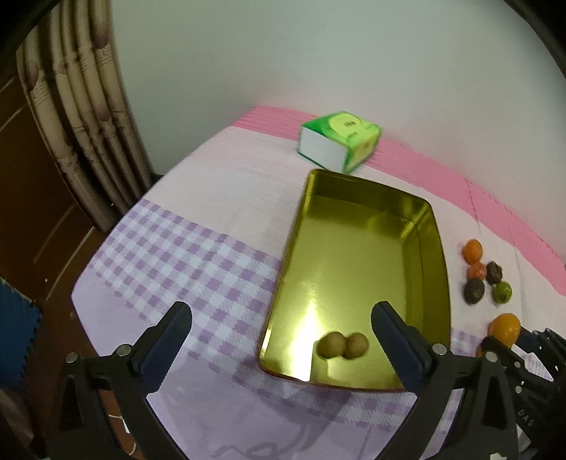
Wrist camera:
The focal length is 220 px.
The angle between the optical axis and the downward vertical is 37°.
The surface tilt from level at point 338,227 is 0°.
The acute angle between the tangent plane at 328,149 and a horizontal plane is 88°.
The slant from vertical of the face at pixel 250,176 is 90°.
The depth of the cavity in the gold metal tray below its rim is 0.043 m.
